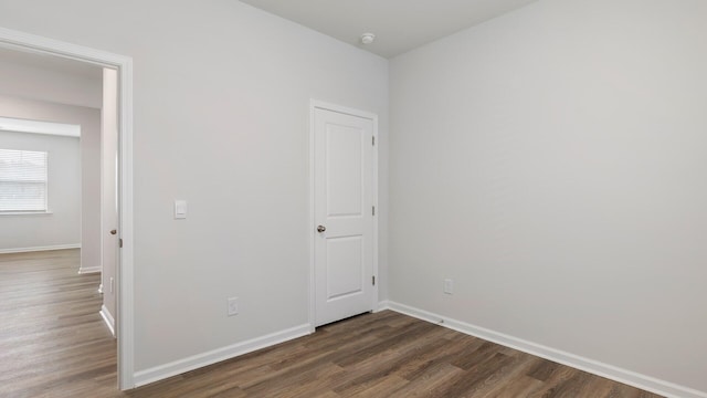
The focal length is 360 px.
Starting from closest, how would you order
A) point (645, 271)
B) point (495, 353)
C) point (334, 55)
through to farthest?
point (645, 271) < point (495, 353) < point (334, 55)

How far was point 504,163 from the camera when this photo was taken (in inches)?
120

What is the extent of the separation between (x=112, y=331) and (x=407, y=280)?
289cm

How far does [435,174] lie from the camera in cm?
357

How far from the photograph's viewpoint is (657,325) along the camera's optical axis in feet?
7.59

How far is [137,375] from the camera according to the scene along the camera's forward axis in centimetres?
234

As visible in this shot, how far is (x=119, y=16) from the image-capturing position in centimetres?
229

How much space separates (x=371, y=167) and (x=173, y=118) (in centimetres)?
201

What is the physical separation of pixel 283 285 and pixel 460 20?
2.77 metres

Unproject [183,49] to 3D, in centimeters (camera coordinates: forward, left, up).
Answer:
(254, 120, 106)

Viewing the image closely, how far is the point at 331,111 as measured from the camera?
3.50m

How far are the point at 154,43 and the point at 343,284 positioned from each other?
8.39 ft

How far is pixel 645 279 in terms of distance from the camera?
92.7 inches

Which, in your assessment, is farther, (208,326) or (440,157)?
(440,157)

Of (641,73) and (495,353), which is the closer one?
(641,73)

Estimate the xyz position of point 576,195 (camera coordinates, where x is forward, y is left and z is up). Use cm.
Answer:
(264, -164, 3)

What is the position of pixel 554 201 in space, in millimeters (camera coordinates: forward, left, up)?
(2752, -1538, -21)

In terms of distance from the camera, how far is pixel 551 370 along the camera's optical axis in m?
2.56

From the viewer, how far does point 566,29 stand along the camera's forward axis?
2676mm

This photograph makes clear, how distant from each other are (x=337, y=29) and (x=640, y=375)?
3528mm

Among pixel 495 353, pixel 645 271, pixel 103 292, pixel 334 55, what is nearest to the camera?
pixel 645 271

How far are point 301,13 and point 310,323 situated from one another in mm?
2710
